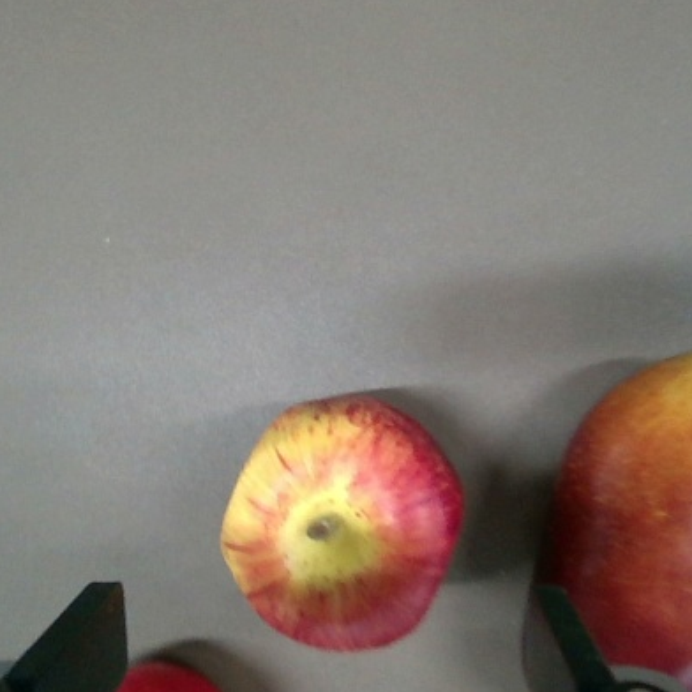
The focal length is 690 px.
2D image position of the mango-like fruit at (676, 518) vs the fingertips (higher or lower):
higher
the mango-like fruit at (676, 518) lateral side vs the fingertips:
right
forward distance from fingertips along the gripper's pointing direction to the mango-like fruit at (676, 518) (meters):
0.015
